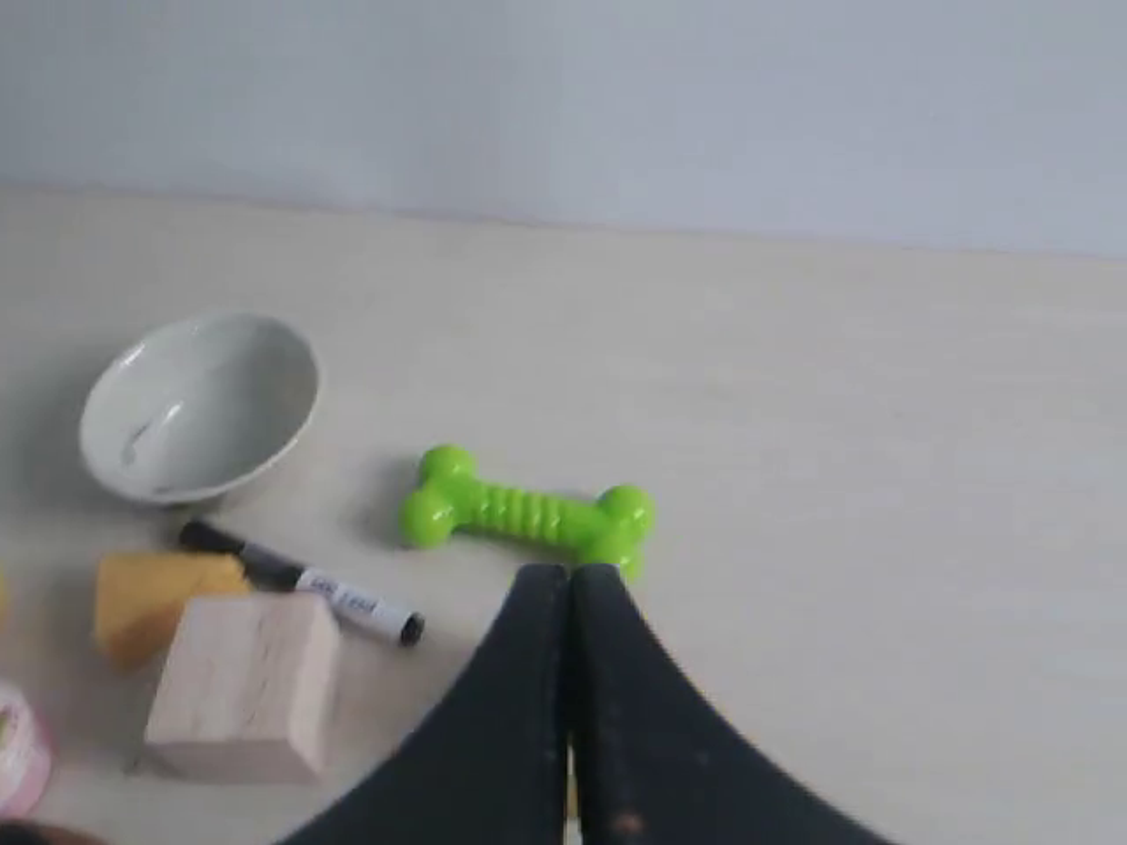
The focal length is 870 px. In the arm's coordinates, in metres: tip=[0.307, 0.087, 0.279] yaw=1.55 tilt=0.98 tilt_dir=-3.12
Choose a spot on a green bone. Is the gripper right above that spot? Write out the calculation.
Green bone: pixel (525, 511)
Going straight down, the gripper lands: below the picture
Offset right in the picture ≈ -0.034 m
Offset up in the picture ≈ 0.171 m
Picture right, in the arm's axes = (cos(yaw), sin(yaw)) = (cos(1.55), sin(1.55)) = (0.021, 1.000)
Picture up, in the arm's axes = (-sin(yaw), cos(yaw)) = (-1.000, 0.021)
Move = offset right × picture right + offset up × picture up = -0.034 × (0.021, 1.000) + 0.171 × (-1.000, 0.021) = (-0.172, -0.030) m
Target = tip + move = (0.307, 0.087) + (-0.172, -0.030) = (0.135, 0.057) m
Length of the move = √((-0.172)² + (-0.030)²) = 0.175 m
Lined up (within 0.02 m)? 0.175 ≥ 0.02, so no
